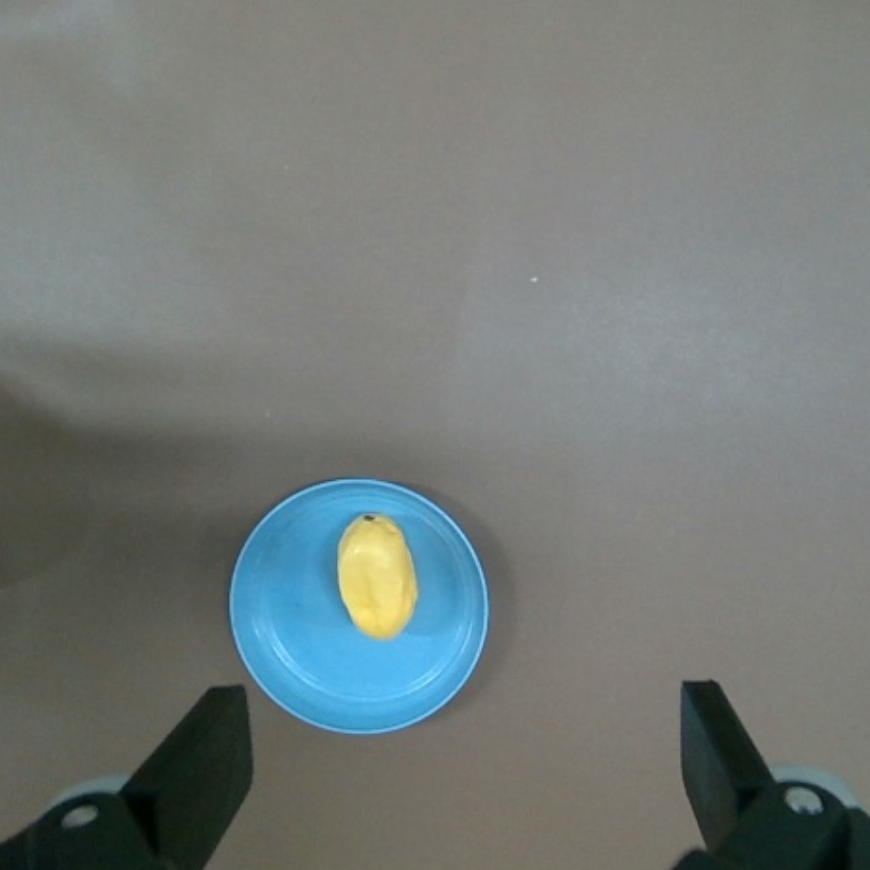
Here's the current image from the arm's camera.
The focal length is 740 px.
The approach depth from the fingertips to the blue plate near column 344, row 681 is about 39.0 centimetres.
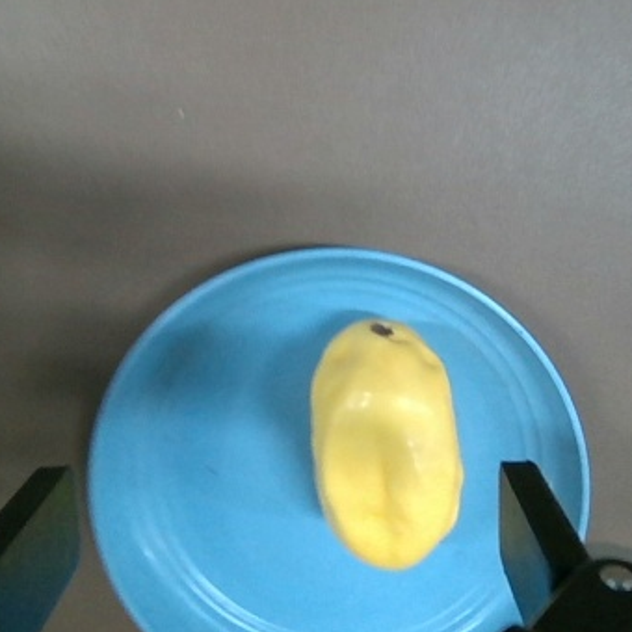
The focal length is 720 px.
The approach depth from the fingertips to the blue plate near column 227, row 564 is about 12.4 centimetres.
